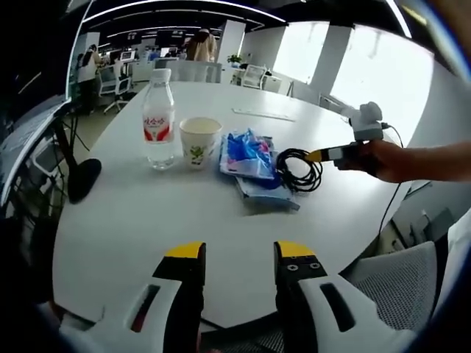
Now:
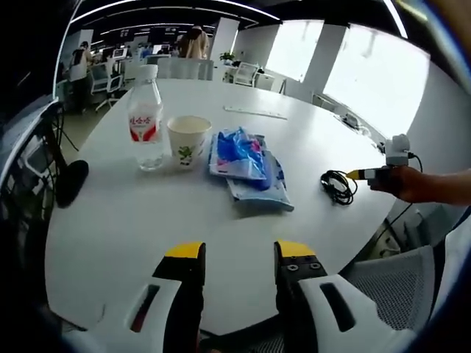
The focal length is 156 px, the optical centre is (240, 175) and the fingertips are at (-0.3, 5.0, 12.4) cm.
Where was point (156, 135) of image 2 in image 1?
[169, 135]
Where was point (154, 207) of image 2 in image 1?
[165, 203]
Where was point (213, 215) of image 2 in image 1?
[222, 212]
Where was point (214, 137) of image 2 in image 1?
[224, 138]
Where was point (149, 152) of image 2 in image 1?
[161, 152]
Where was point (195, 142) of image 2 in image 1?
[206, 142]
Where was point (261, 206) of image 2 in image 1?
[269, 204]
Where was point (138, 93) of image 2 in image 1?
[152, 94]
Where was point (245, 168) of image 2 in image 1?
[254, 167]
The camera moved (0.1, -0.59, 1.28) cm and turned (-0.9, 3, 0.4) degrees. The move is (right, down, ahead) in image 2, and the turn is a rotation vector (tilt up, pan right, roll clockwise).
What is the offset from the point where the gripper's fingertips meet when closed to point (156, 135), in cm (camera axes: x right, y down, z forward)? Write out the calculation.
Same point in image 1: (169, 135)
Lens distortion: too large to triangulate
Depth by eye ≈ 20.6 cm
Right of the camera ≈ -12.7 cm
Down from the camera ≈ -6.0 cm
From the fingertips = (right, down, depth) - fingertips = (-12.7, -6.0, 20.6) - (-0.3, 5.0, 12.4) = (-12.4, -11.0, 8.2) cm
Between the fingers? no
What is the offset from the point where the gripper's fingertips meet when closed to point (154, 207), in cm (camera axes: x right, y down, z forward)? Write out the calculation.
Same point in image 1: (165, 203)
Lens distortion: too large to triangulate
Depth by eye ≈ 19.9 cm
Right of the camera ≈ -12.5 cm
Down from the camera ≈ 4.6 cm
From the fingertips = (right, down, depth) - fingertips = (-12.5, 4.6, 19.9) - (-0.3, 5.0, 12.4) = (-12.2, -0.4, 7.5) cm
Between the fingers? no
